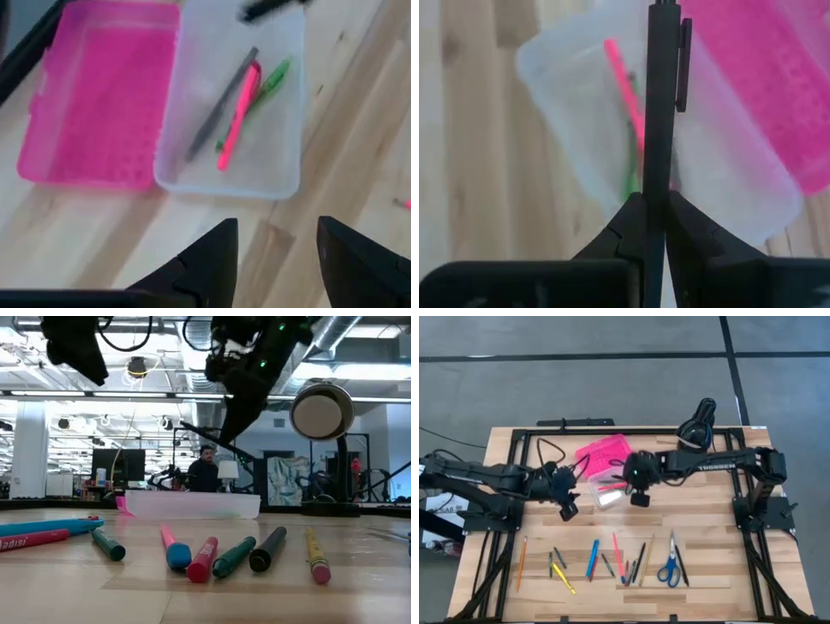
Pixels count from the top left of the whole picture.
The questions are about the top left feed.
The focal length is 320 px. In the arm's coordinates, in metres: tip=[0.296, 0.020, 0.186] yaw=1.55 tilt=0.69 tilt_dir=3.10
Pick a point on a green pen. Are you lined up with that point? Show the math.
Green pen: at (273, 80)
Spot straight below the gripper: (260, 269)
Offset right in the picture ≈ 0.016 m
Offset up in the picture ≈ 0.194 m
Picture right, in the arm's axes = (cos(yaw), sin(yaw)) = (cos(1.55), sin(1.55)) = (0.021, 1.000)
Picture up, in the arm's axes = (-sin(yaw), cos(yaw)) = (-1.000, 0.021)
Move = offset right × picture right + offset up × picture up = 0.016 × (0.021, 1.000) + 0.194 × (-1.000, 0.021) = (-0.194, 0.020) m
Goal = tip + move = (0.296, 0.020) + (-0.194, 0.020) = (0.102, 0.040) m
Distance to move = √((-0.194)² + 0.020²) = 0.195 m
Lined up (within 0.02 m)? 0.195 ≥ 0.02, so no
